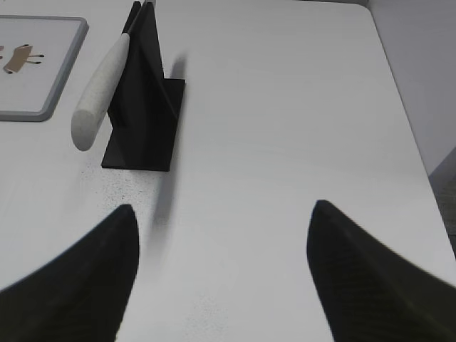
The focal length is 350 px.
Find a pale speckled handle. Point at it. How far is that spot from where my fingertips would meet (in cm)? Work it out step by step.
Where the fingertips would meet: at (226, 231), depth ≈ 12.1 cm
Pale speckled handle: at (90, 110), depth ≈ 25.6 cm
Forward = object depth - fingertip depth = 25.6 - 12.1 = 13.5 cm
Right of the fingertips ≈ -10.0 cm
Down from the fingertips ≈ -6.0 cm
Total distance = √(forward² + right² + down²) = √(13.5² + (-10.0)² + (-6.0)²) = 17.8 cm
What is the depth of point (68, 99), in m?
0.47
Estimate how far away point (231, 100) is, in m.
0.48
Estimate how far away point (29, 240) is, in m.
0.35
